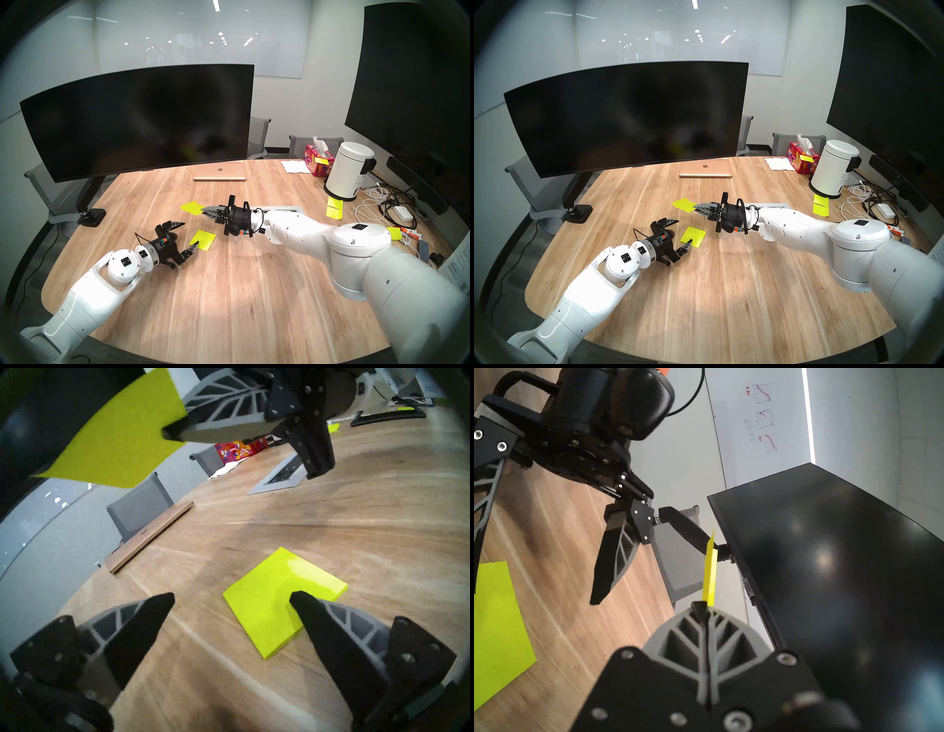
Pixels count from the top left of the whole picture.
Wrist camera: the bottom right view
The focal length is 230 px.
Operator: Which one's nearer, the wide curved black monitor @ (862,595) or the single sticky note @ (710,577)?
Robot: the single sticky note
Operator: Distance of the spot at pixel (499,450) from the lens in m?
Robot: 0.099 meters
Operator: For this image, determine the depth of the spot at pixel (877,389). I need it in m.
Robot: 1.756 meters
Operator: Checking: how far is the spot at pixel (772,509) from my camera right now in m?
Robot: 0.564 meters
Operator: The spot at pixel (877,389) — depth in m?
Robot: 1.754 meters
